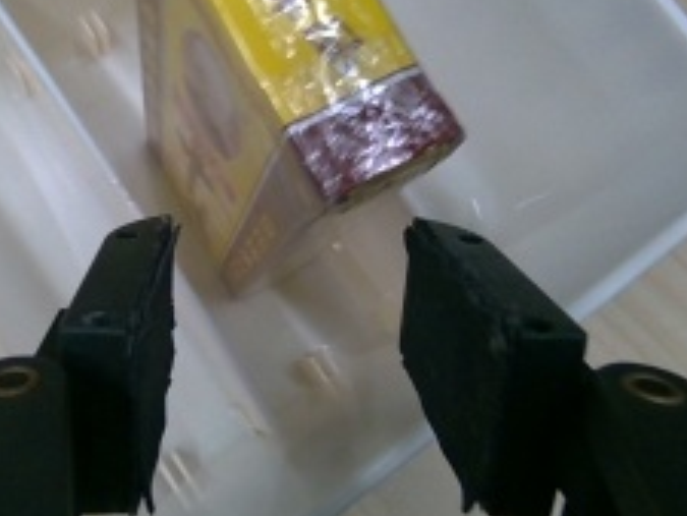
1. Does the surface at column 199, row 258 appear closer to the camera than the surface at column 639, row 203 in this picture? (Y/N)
N.
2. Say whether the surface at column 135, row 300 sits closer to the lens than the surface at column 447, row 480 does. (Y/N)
Y.
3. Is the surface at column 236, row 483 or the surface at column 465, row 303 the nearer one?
surface at column 465, row 303
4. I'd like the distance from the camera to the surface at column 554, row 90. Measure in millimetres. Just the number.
186
